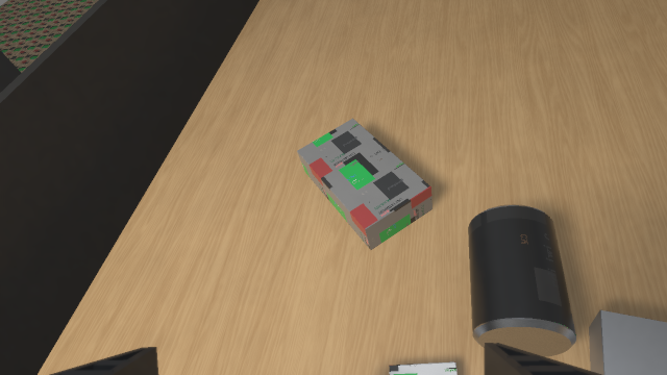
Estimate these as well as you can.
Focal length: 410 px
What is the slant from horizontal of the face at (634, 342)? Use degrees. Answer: 0 degrees
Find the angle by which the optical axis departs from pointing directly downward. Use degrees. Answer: 42 degrees
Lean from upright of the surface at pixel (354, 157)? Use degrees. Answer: 90 degrees
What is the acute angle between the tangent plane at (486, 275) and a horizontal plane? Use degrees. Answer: 45 degrees
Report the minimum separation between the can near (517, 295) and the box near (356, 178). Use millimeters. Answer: 60 millimeters
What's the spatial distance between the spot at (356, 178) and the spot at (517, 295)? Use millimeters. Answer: 209 millimeters
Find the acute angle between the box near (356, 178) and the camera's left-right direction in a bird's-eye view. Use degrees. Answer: 59 degrees
